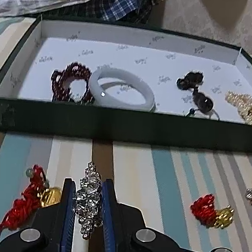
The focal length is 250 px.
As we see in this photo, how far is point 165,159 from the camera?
8.18 inches

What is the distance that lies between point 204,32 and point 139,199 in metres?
0.936

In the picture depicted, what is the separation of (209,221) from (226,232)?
0.77 inches

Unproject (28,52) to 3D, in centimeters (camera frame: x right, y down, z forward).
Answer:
(-11.8, -9.1, 28.5)

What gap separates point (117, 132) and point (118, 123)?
0.034ft

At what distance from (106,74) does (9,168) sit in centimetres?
14.5

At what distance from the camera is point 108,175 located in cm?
18.3

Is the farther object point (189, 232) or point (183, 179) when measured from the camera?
point (183, 179)

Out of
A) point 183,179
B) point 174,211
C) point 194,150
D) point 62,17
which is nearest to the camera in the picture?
point 174,211

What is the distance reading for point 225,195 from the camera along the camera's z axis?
0.624 feet

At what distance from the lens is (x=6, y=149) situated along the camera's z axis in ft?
0.590

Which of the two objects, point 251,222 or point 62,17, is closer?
point 251,222

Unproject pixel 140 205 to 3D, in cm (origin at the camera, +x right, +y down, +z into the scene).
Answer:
(1.1, 5.5, 17.0)

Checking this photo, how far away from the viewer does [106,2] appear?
805mm

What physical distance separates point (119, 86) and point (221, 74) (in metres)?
0.176

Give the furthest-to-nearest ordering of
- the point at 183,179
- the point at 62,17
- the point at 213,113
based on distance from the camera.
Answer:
the point at 62,17
the point at 213,113
the point at 183,179

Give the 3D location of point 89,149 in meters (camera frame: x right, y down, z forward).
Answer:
(-0.029, 0.019, 0.199)

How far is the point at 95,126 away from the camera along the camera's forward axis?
0.198 meters

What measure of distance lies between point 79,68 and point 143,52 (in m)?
0.121

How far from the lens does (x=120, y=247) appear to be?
73 mm

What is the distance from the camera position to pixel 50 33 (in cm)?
34.2

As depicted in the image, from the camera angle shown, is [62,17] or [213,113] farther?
[62,17]

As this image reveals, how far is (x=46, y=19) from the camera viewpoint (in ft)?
1.080
